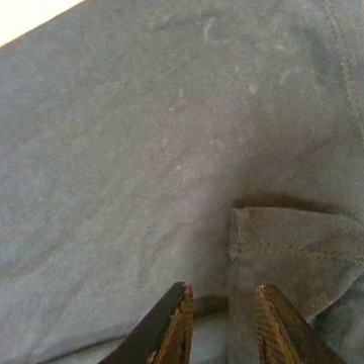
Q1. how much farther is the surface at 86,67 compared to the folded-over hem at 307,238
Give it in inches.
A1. 1.2

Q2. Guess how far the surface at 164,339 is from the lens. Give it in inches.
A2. 2.6

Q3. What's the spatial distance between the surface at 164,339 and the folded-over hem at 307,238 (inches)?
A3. 4.3

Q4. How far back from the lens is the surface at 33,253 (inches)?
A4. 7.5

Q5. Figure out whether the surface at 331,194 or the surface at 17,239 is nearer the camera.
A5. surface at 331,194

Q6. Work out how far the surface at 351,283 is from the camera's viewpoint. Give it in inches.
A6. 5.9

